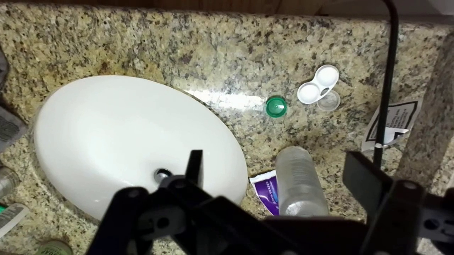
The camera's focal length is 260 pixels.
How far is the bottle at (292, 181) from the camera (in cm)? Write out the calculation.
Physical span ~ 5.3 cm
Opposite edges: (277, 183), (319, 180)
Span in the image = sqrt((319 - 277)**2 + (183 - 180)**2) = 42 px
Distance from the camera = focal length * physical span / span in the image = 260 * 5.3 / 42 = 32.8 cm
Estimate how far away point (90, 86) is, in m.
0.426
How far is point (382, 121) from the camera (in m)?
0.298
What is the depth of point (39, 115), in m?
0.467
